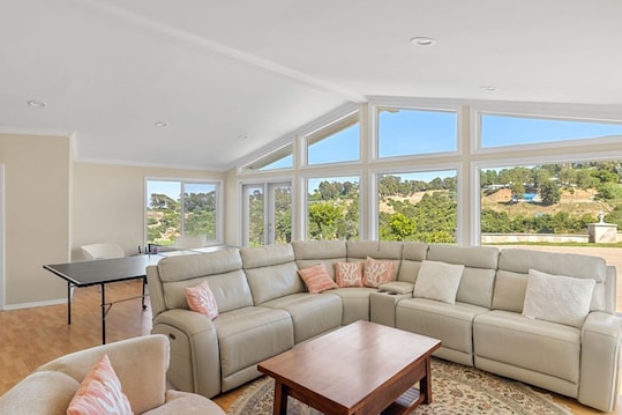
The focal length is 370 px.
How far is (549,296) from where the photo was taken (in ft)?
10.4

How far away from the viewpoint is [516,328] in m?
3.01

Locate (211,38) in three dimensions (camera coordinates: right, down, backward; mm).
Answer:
(-862, -1465, -3152)

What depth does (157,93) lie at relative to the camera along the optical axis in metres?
4.30

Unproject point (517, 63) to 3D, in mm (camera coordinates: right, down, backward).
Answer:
(1564, -1093, -2746)

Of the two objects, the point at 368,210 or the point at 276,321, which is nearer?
the point at 276,321

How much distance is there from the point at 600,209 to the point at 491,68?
219cm

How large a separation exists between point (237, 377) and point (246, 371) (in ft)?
0.30

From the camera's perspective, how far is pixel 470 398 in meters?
2.80

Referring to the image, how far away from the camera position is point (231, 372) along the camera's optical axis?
9.27 ft

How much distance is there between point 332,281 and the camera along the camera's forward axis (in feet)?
14.3

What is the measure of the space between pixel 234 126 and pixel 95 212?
10.2 feet

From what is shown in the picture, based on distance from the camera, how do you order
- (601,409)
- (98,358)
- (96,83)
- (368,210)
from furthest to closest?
(368,210) > (96,83) > (601,409) > (98,358)

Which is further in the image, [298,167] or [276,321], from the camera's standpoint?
[298,167]

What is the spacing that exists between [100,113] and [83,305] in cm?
268

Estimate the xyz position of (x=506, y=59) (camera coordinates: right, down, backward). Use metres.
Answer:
(1.46, -1.11, -2.72)

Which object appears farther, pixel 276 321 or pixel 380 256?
pixel 380 256

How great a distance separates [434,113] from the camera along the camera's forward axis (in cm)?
510

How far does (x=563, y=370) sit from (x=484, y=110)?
305 centimetres

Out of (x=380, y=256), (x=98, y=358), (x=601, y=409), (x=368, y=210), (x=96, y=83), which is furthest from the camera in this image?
(x=368, y=210)

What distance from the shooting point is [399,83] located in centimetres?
410

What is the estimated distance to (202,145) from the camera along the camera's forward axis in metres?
6.48

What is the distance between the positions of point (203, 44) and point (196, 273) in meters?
2.07
